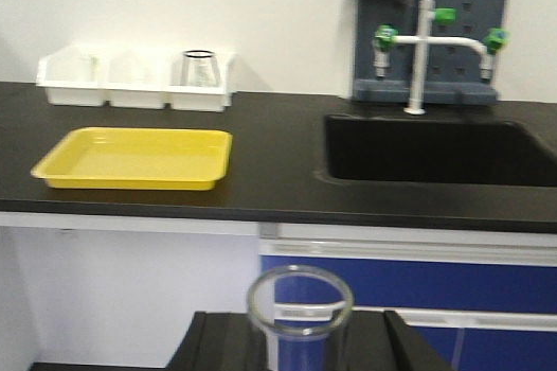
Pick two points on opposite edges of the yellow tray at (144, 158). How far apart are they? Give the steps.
Real size ~ 34.0 cm
Edge pixels: (45, 157), (227, 160)
Size in the image = sqrt((227 - 45)**2 + (160 - 157)**2) = 182 px
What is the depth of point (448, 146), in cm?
139.4
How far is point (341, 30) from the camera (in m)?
1.49
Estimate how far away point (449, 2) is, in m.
1.42
